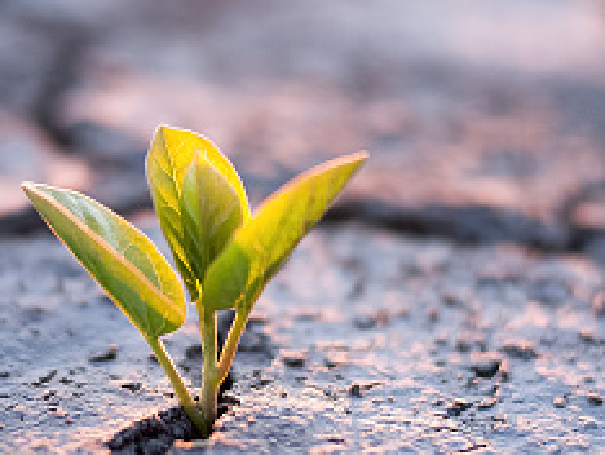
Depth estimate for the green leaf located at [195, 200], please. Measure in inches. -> 8.7 inches
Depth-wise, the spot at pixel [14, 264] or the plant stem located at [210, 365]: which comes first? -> the plant stem located at [210, 365]
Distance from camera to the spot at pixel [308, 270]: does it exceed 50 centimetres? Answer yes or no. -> no
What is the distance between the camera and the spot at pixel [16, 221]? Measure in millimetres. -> 308 millimetres
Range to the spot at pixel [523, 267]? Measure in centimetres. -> 31.1 centimetres
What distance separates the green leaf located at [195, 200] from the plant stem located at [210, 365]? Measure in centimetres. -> 3.2 centimetres
